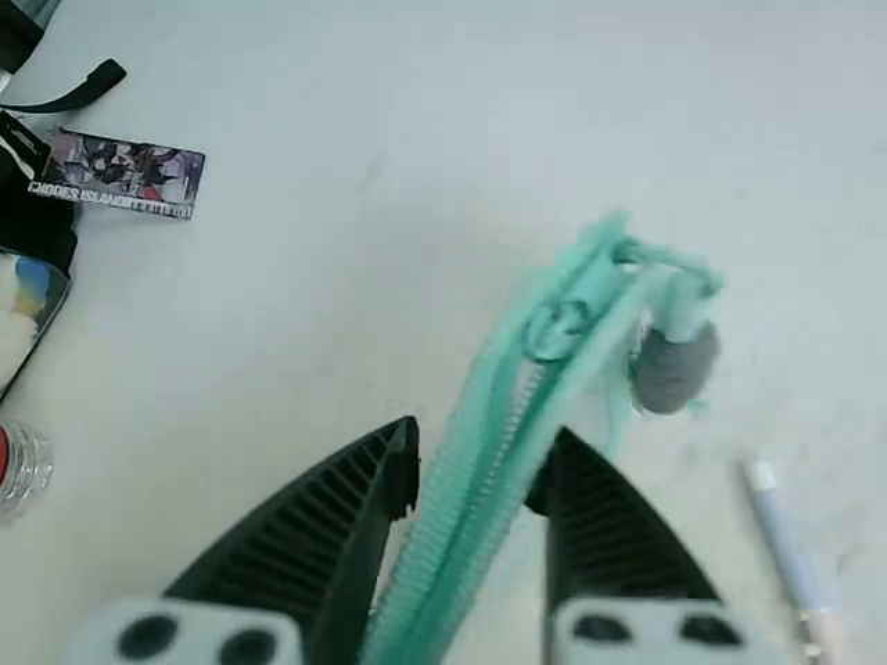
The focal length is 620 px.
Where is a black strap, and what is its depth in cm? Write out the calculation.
Pixel: (78, 93)
Edge pixels: (25, 113), (125, 71)
Apparent size = sqrt((125 - 25)^2 + (113 - 71)^2) = 108 px
Physical size: about 8.6 cm
Depth = focal length * physical size / apparent size = 620 * 8.6 / 108 = 49.4 cm
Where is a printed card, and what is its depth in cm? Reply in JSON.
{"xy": [119, 173], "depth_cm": 41.8}
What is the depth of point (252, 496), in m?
0.343
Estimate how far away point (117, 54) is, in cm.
47.4
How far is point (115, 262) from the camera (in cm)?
41.6
